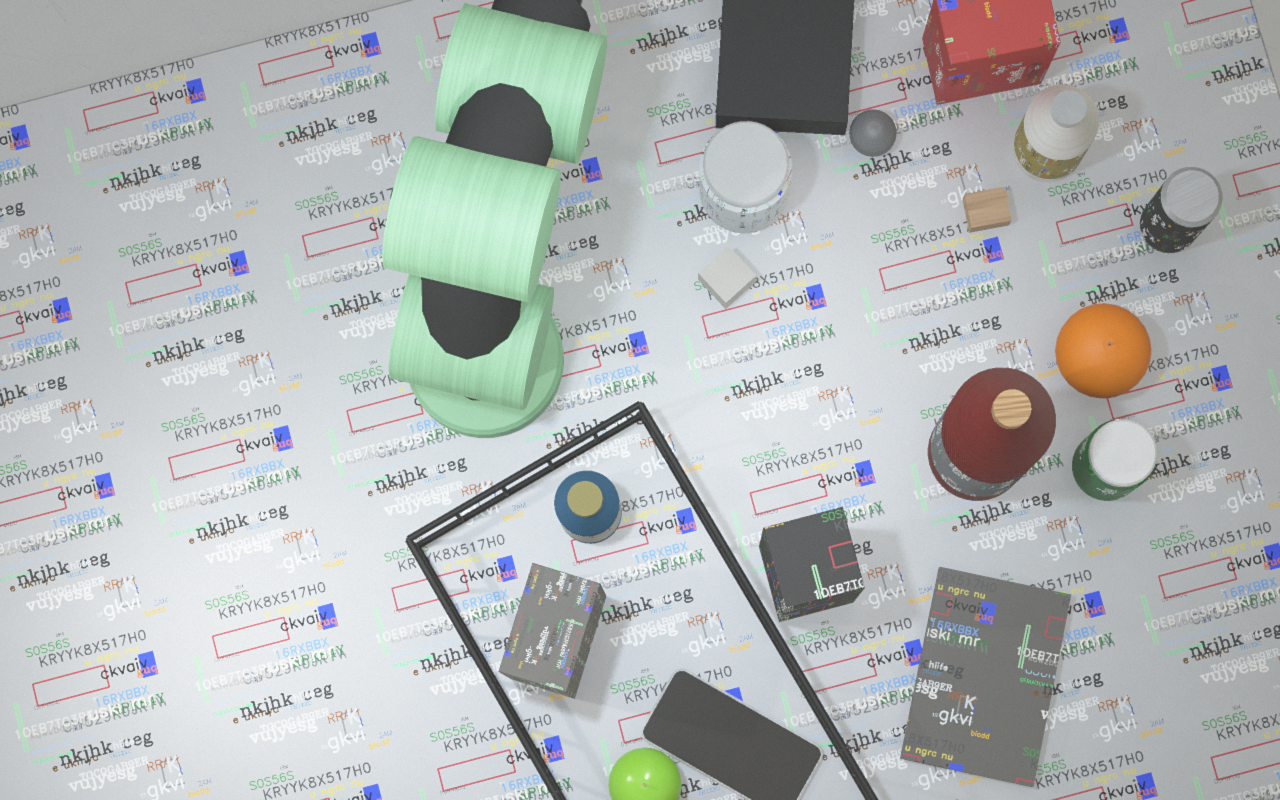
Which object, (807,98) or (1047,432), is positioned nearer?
(1047,432)

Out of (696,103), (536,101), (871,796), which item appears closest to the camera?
(536,101)

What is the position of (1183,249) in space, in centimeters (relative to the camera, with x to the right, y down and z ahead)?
(49.0, -13.6, 268.2)

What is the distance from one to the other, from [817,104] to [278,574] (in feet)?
2.102

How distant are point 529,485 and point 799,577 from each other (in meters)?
0.321

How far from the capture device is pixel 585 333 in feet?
8.835

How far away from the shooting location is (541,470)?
2.671 meters

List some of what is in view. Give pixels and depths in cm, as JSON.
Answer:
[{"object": "cube", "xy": [727, 277], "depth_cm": 266.0}, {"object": "jar", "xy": [1114, 459], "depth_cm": 255.3}]

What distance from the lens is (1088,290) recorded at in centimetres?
268.9

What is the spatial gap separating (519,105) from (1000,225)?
543 millimetres

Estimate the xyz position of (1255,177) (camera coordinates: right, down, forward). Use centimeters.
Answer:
(55.8, -20.2, 269.9)

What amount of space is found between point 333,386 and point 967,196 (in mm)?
597

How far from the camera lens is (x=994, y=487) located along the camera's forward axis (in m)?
2.546

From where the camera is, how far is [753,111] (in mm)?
2665

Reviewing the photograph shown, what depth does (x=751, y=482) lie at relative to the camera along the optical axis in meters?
2.672

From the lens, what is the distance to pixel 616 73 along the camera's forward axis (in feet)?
8.937

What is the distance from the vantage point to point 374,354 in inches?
106.09

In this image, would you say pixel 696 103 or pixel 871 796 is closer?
pixel 871 796
